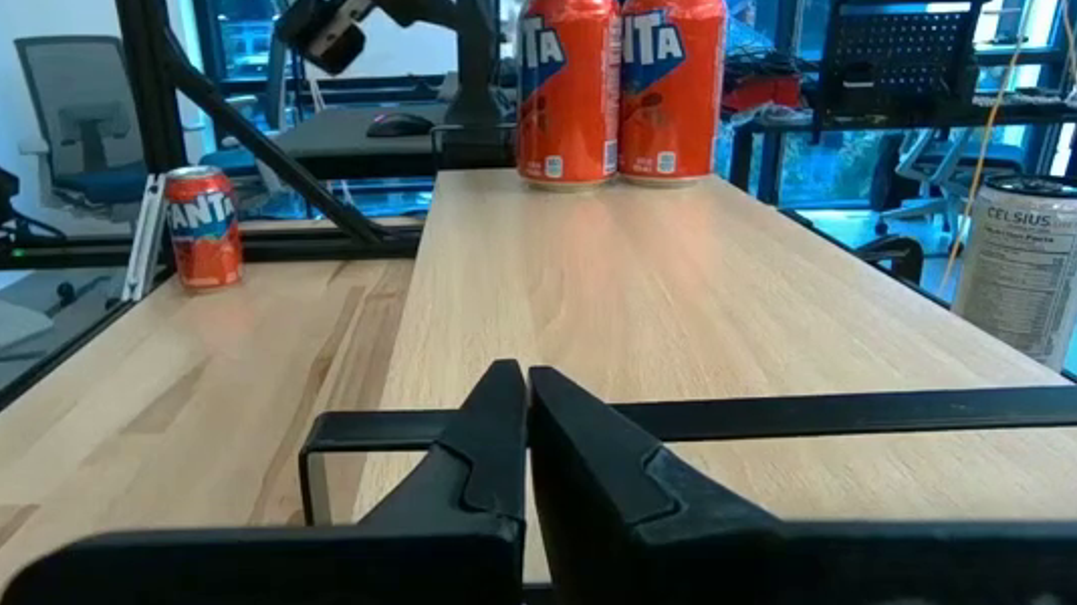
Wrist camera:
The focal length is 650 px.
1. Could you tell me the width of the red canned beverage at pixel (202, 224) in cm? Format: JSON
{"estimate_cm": 6.8}
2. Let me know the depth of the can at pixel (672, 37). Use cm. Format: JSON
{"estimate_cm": 38.8}
